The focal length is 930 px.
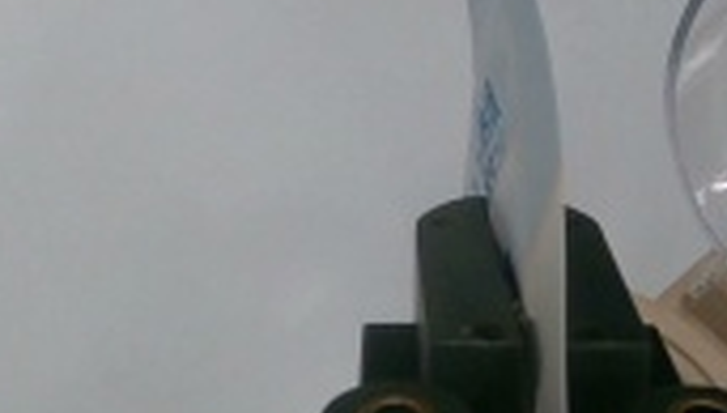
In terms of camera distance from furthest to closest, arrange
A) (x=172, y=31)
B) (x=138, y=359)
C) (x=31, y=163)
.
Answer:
(x=172, y=31)
(x=31, y=163)
(x=138, y=359)

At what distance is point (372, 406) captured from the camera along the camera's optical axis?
0.264ft

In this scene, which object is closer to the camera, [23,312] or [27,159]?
[23,312]

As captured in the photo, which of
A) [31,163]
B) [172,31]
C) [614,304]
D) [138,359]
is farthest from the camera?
[172,31]

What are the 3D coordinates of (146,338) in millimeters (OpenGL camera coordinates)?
(-57, -36, -249)

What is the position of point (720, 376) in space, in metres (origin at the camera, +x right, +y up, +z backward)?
(0.066, -0.031, -0.163)

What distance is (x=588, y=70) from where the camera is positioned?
0.308 meters

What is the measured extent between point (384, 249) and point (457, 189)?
1.19 inches

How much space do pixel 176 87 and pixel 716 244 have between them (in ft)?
0.587

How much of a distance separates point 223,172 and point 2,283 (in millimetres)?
67

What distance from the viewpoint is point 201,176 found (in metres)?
0.273

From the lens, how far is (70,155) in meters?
0.272

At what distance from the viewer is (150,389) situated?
0.243 m

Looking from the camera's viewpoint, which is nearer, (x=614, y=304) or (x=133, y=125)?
(x=614, y=304)

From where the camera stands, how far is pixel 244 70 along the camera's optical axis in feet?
0.957

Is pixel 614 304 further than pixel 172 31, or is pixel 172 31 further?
pixel 172 31

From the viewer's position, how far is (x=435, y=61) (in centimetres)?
30.2

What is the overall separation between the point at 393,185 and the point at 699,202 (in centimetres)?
13.7

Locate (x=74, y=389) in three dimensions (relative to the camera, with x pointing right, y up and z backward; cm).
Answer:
(-7.4, -4.8, -24.1)

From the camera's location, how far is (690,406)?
3.08 inches

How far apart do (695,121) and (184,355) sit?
15.6 cm

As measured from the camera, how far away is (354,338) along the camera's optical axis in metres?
0.255

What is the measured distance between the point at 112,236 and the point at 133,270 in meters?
0.012
